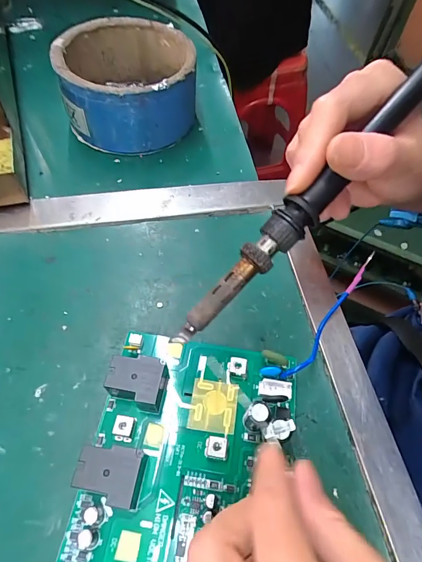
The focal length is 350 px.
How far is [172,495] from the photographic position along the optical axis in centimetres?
18.9

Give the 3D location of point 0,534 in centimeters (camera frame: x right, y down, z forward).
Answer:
(-10.8, 13.0, 18.1)

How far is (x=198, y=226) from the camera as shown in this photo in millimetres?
291

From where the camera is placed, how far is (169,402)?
214mm

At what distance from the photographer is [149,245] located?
27.9cm

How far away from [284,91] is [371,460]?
3.553 ft

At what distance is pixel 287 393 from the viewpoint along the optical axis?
21.5 centimetres

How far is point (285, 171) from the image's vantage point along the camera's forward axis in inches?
51.09

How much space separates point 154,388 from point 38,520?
8.8 cm

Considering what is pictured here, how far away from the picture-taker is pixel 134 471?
0.18 meters

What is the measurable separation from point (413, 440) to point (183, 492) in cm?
20.6

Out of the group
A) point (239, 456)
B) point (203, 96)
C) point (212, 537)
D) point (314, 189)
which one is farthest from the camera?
point (203, 96)

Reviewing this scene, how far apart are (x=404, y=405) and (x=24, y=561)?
28.9cm

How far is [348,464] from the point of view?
8.09 inches

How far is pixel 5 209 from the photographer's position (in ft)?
0.92

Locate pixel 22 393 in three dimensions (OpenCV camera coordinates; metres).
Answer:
(-0.117, 0.070, 0.218)

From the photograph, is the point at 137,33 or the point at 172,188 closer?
the point at 172,188

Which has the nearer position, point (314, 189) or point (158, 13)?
point (314, 189)

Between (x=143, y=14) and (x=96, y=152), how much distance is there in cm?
21.3

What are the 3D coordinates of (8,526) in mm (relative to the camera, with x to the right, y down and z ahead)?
(-105, 127, 183)

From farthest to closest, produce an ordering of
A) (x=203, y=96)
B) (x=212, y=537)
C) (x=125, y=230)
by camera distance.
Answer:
(x=203, y=96) > (x=125, y=230) > (x=212, y=537)

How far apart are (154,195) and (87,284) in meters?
0.10

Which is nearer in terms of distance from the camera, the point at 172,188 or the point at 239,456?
the point at 239,456
